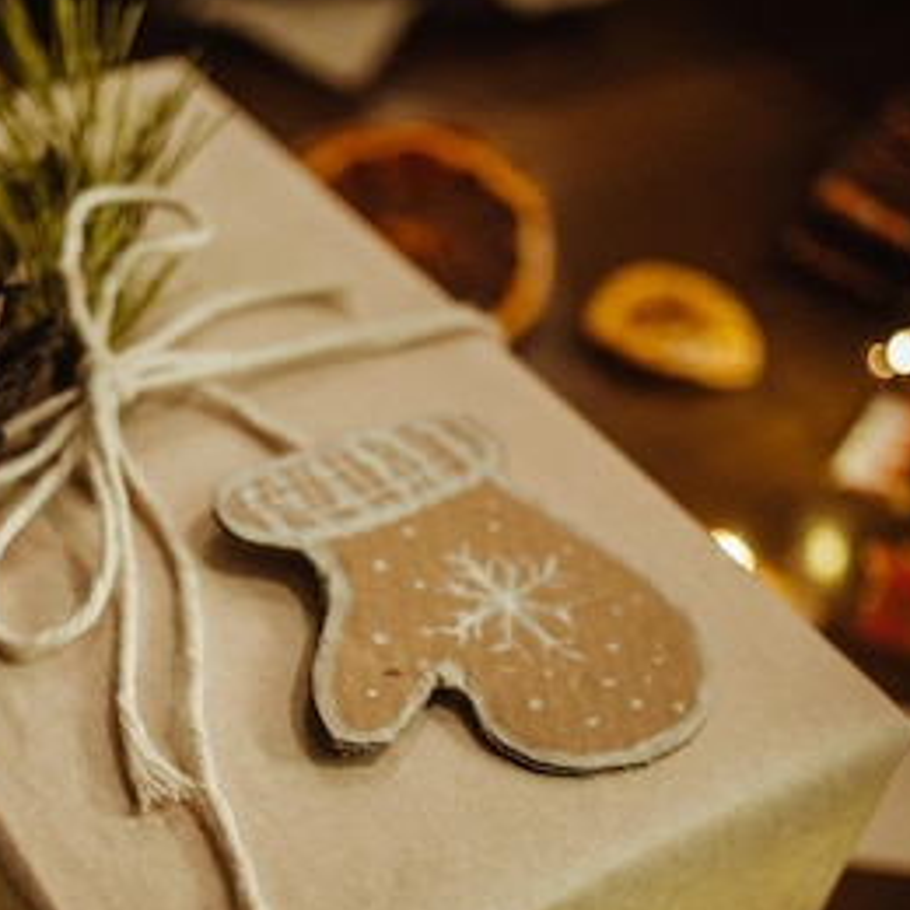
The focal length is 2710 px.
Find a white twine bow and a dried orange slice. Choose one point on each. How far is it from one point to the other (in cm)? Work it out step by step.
White twine bow: at (113, 586), depth ≈ 48.8 cm
Dried orange slice: at (449, 211), depth ≈ 72.3 cm
Gap across the image ≈ 12.7 cm
Depth gap = 72.3 − 48.8 = 23.5 cm
Total distance = √(gap across the image² + depth gap²) = √(12.7² + 23.5²) = 26.7 cm
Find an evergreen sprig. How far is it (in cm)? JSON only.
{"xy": [1, 211], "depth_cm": 53.7}
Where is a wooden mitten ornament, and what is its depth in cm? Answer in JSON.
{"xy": [470, 603], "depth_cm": 49.4}
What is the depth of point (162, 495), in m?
0.513
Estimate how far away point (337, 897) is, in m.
0.450
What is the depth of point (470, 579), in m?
0.498
